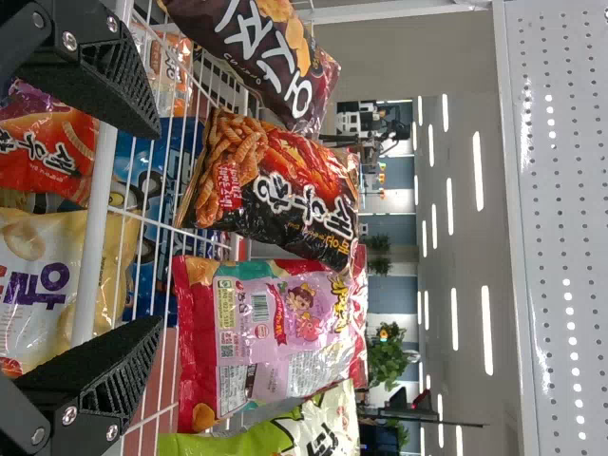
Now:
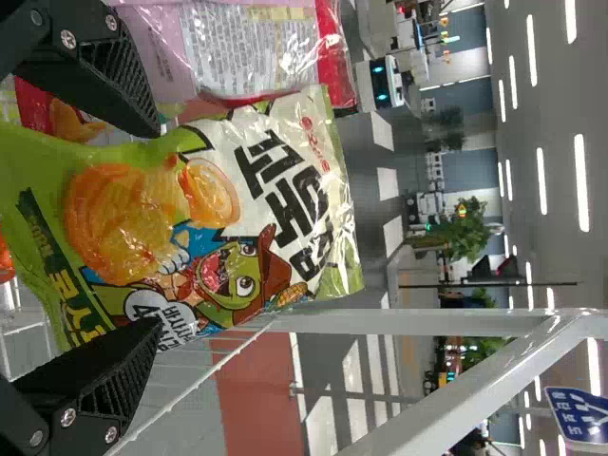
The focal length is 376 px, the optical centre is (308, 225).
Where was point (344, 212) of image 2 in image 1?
out of view
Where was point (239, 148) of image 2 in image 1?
[309, 443]
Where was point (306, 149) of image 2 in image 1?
[341, 433]
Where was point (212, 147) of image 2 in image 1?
[295, 445]
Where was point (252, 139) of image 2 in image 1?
[315, 434]
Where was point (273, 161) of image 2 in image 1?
[325, 448]
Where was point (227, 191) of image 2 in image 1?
out of view
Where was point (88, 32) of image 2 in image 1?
on the gripper
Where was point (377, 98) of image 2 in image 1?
hidden
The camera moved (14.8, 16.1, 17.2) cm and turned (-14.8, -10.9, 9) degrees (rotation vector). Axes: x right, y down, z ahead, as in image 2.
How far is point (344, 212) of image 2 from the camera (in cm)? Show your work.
Same point in image 1: out of view, so can't triangulate
Depth ≈ 30.0 cm
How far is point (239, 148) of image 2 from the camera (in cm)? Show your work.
Same point in image 1: (309, 443)
Lens distortion: small
Without the rotation = (309, 443) rotated by (14.8, 10.9, -9) degrees = (402, 324)
Disparity in y = 324 − 148 = 176 px
Pixels from centre = 324 − 225 = 99 px
Depth = (focal length × move down − pixels from centre × move ahead) / disparity = (376 × 16.1 − 99 × 17.2) / 176 = (6053.6 − 1702.8) / 176 = 4350.8 / 176 = 24.7 cm
